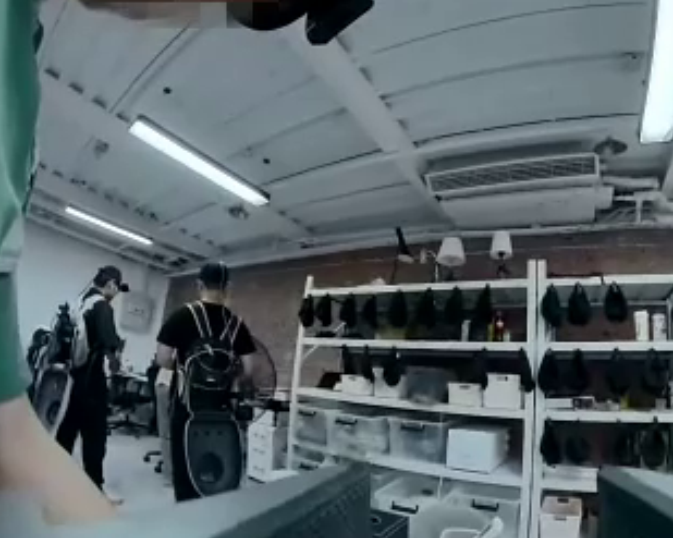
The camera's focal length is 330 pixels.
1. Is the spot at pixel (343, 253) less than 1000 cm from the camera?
yes
